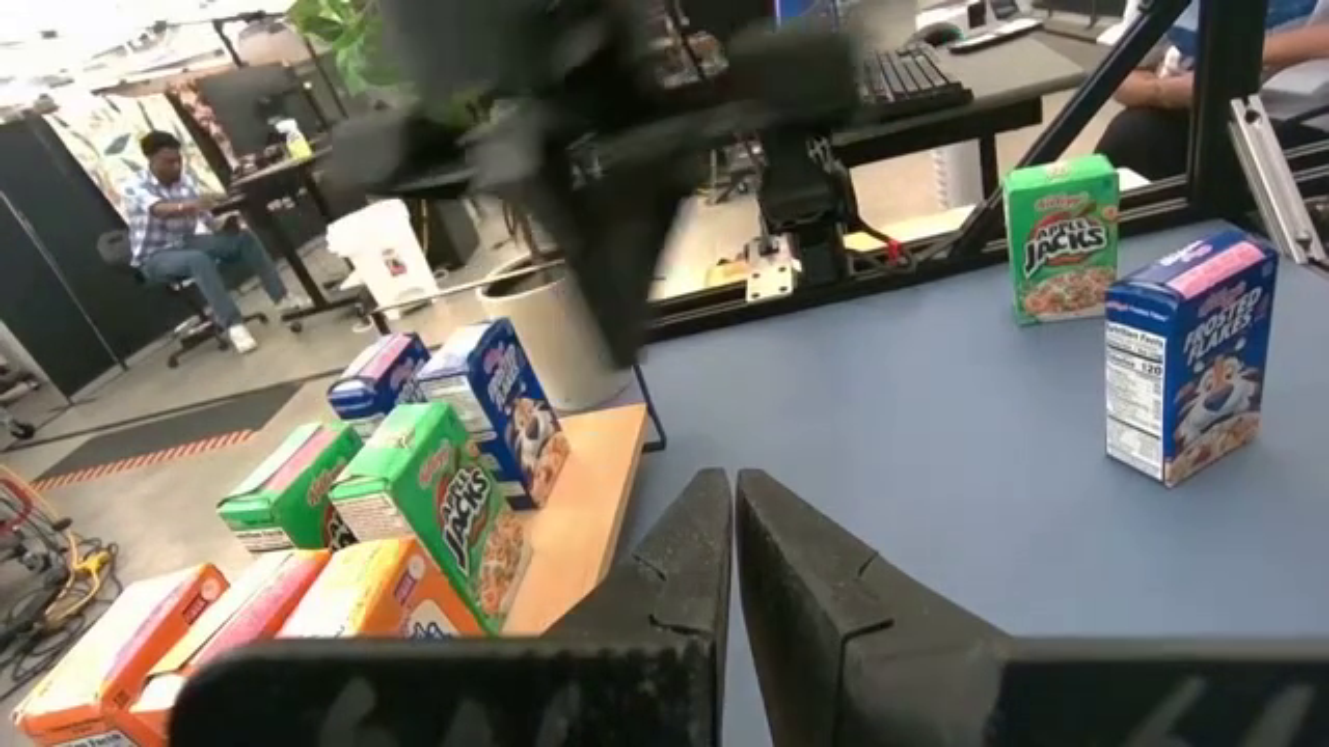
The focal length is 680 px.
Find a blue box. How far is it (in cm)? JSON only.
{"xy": [1192, 303], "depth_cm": 33.3}
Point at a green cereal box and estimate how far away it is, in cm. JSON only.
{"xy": [1064, 196], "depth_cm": 49.9}
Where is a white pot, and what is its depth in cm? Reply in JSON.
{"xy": [536, 299], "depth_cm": 58.9}
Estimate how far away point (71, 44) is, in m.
4.065
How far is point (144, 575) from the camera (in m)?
2.241
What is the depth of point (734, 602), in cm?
39.5
